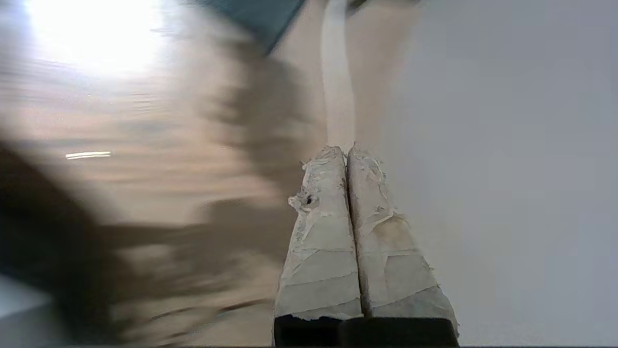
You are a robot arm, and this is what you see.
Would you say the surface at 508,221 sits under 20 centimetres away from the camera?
no
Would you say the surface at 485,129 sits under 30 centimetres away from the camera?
no
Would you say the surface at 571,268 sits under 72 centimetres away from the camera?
yes
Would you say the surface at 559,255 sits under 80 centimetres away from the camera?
yes
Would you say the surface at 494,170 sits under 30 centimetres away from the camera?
no
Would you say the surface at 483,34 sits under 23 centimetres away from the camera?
no
